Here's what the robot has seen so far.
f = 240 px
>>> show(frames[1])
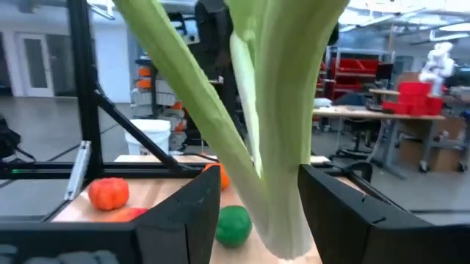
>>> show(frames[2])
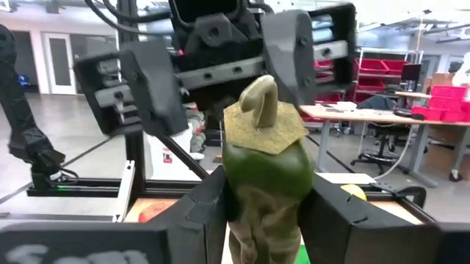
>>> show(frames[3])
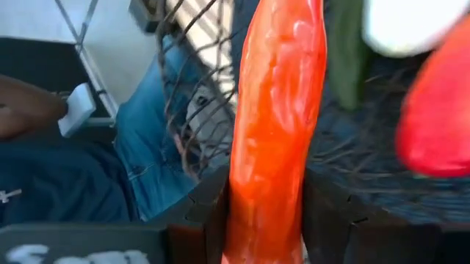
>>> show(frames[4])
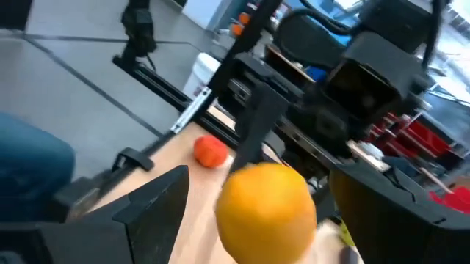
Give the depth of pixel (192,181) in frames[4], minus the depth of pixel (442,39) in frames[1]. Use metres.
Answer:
-3.86
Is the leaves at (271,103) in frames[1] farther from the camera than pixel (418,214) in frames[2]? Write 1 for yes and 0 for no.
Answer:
0
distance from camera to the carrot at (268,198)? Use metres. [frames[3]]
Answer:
0.08
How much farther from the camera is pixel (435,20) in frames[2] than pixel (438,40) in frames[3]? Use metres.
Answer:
4.17
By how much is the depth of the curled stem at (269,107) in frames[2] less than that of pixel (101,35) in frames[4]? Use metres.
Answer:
2.55
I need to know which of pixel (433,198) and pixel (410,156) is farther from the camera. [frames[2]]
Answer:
pixel (410,156)
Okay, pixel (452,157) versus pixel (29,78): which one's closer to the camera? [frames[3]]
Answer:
pixel (452,157)
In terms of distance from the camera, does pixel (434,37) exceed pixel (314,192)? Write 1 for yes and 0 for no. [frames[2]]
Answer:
1
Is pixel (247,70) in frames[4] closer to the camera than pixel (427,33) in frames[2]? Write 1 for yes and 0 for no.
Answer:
1
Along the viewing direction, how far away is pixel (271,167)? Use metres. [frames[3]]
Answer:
0.08
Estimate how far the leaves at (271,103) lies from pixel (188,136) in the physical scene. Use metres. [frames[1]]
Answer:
3.38
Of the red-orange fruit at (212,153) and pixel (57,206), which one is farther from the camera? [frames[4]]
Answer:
red-orange fruit at (212,153)
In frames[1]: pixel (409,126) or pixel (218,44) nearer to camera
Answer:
pixel (218,44)
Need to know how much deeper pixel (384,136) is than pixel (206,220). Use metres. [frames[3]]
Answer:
0.15
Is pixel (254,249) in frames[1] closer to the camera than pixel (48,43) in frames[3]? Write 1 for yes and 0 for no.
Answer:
1
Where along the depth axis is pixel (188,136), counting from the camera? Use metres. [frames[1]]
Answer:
3.41
